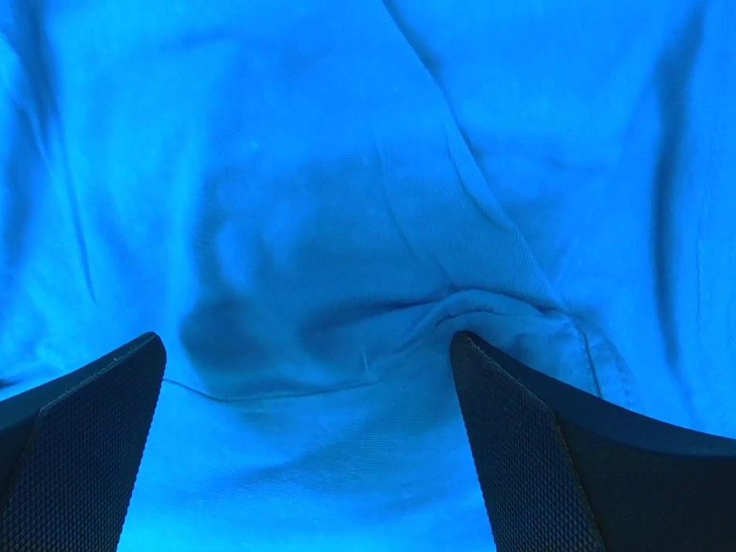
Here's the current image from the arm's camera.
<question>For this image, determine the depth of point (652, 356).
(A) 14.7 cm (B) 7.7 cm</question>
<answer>A</answer>
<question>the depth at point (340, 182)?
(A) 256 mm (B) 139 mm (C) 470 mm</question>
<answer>B</answer>
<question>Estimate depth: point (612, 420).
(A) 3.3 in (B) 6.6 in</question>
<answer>A</answer>
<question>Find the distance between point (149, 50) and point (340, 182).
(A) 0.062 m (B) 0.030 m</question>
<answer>A</answer>
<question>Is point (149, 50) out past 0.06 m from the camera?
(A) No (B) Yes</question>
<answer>B</answer>
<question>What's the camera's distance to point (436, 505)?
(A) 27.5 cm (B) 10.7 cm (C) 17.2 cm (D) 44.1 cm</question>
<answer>C</answer>
